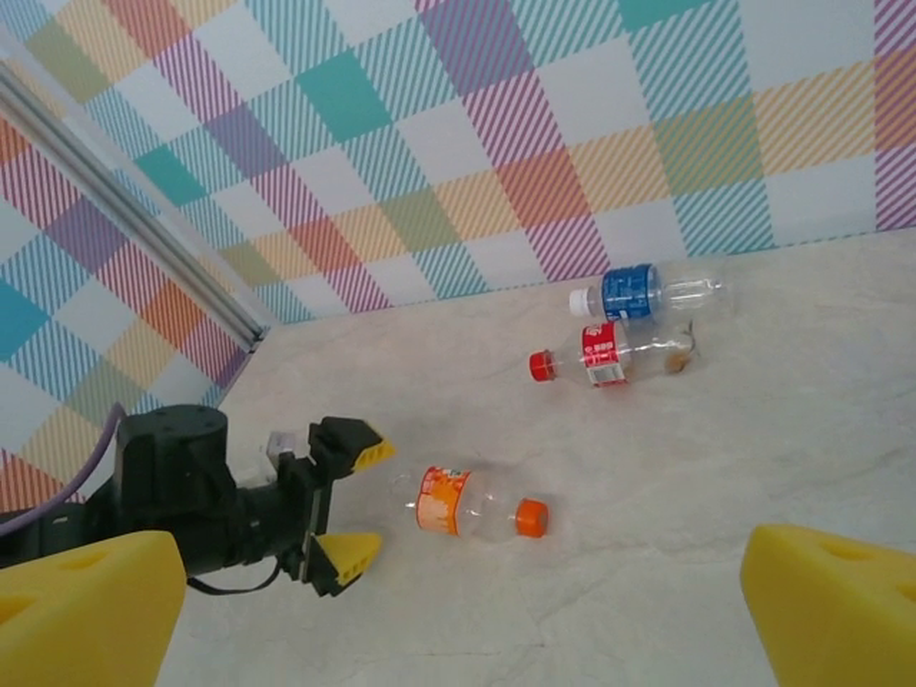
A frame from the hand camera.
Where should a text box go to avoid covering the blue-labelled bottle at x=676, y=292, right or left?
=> left
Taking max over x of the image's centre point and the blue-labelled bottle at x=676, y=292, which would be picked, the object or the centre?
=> the object
